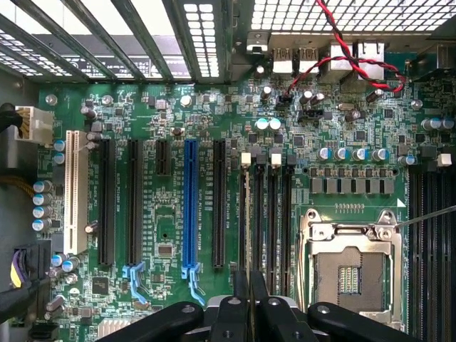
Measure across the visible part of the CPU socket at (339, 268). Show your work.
Real span ≈ 7.6 cm
Endpoints: (298, 268), (402, 269)
Span in the image = √((402 - 298)² + (269 - 268)²) = 104 px
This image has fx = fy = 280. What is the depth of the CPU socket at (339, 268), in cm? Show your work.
Depth = focal length · real span / span in the image = 280 · 7.6 / 104 = 20.5 cm
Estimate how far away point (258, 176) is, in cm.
20.4
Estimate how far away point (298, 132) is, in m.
0.207
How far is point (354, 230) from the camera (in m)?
0.204
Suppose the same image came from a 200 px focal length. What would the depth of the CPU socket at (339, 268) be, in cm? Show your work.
Depth = focal length · real span / span in the image = 200 · 7.6 / 104 = 14.6 cm
